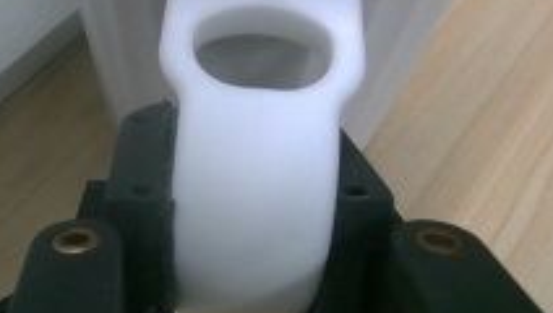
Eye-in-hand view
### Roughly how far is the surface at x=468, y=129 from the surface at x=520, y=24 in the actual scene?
48 millimeters

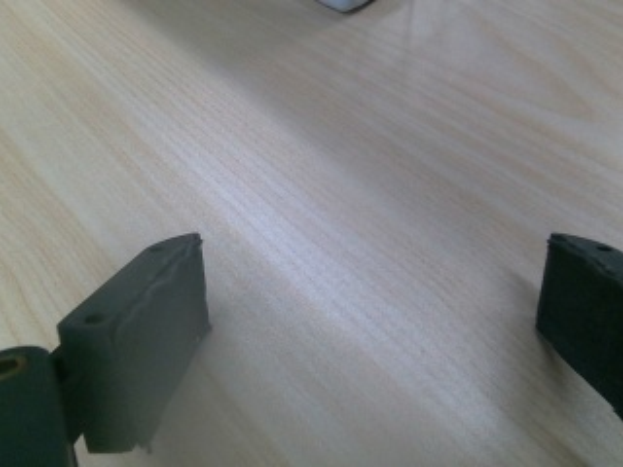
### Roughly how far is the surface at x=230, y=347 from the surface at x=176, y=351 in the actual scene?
48 millimeters

